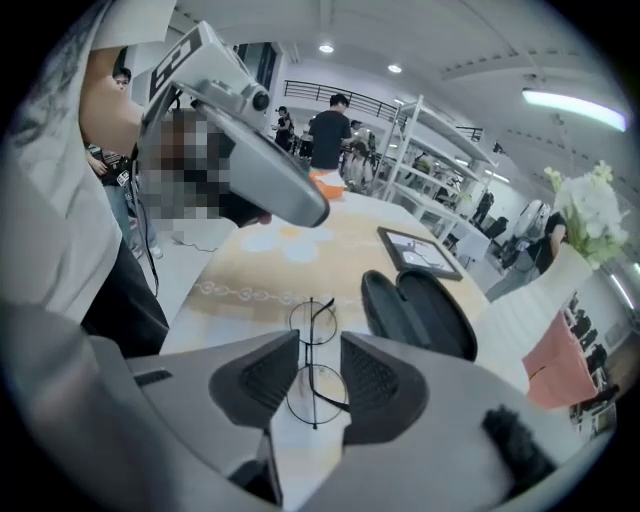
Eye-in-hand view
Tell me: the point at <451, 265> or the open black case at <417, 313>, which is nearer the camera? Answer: the open black case at <417, 313>
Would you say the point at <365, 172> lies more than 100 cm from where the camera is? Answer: yes
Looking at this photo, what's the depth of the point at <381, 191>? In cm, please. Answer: approximately 236.6 cm
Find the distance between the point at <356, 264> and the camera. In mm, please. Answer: approximately 267 mm
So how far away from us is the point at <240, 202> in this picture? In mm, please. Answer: approximately 115 mm
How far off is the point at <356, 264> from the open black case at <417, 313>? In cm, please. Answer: approximately 12.8 cm
